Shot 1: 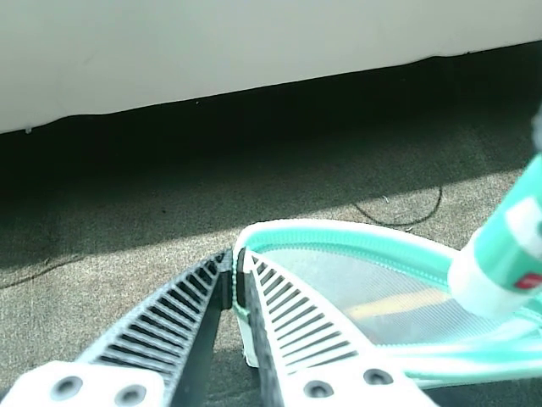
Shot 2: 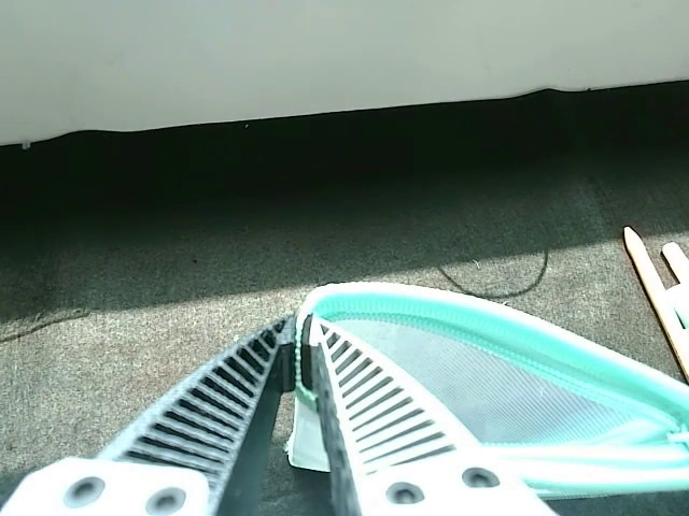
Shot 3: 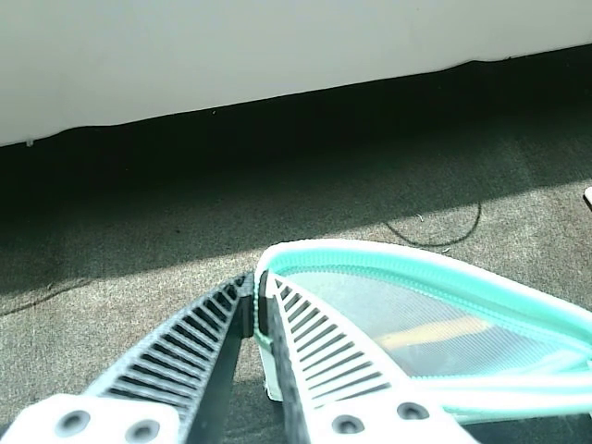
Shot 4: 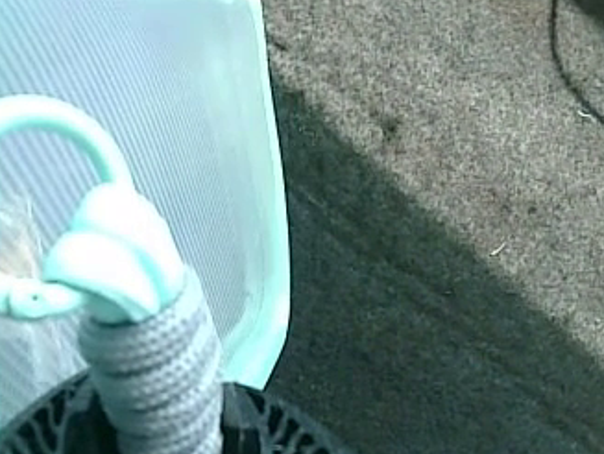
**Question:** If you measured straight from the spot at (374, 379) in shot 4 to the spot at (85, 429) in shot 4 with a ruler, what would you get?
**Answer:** approx. 20.1cm

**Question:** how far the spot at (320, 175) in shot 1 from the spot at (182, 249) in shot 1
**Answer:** approx. 12.2cm

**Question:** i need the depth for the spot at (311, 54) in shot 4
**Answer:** approx. 33.3cm

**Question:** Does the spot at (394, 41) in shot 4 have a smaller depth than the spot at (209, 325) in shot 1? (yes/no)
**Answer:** no

